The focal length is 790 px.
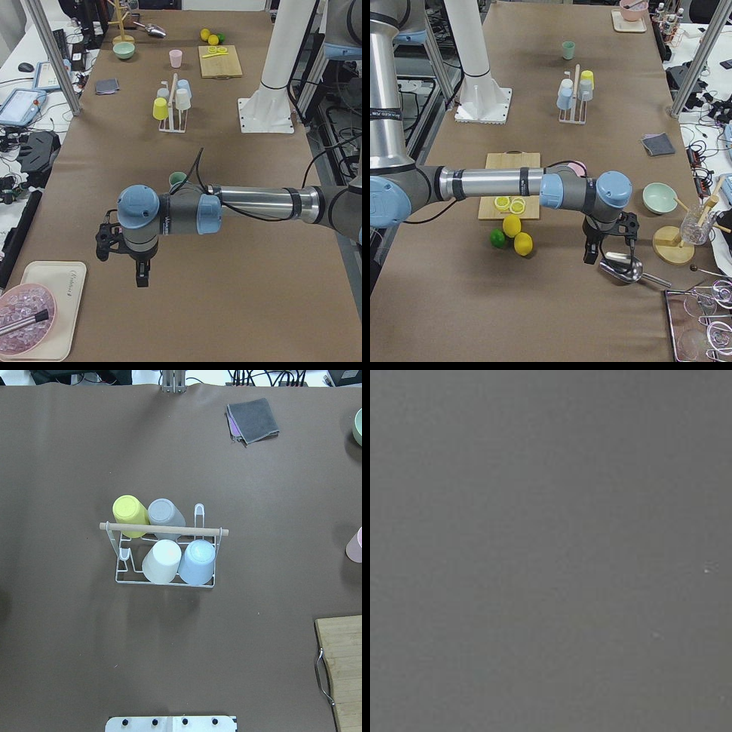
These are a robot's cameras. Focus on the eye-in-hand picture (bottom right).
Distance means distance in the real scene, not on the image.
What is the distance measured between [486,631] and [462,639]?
0.042ft

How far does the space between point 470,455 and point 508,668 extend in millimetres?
111

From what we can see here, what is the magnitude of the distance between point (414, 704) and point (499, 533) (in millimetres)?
96

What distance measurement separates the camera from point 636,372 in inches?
16.13

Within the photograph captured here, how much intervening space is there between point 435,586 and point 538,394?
11.2 centimetres

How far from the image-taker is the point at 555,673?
0.40m

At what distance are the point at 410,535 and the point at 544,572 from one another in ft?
0.23

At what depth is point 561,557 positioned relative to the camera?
40.6cm

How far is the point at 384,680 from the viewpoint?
41.4 centimetres

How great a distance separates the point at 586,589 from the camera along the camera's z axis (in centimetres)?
40.2

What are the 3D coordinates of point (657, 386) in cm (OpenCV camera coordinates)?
(5.5, -8.5, 40.7)

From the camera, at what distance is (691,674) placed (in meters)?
0.39

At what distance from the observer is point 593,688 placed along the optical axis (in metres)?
0.40

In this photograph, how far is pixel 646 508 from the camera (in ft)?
1.32

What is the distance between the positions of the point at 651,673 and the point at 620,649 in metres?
0.02

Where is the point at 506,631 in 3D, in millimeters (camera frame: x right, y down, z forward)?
(-22, 41, 406)

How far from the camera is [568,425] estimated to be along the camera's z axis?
0.41 metres

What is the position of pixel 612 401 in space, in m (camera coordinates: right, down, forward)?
(0.032, -0.077, 0.410)
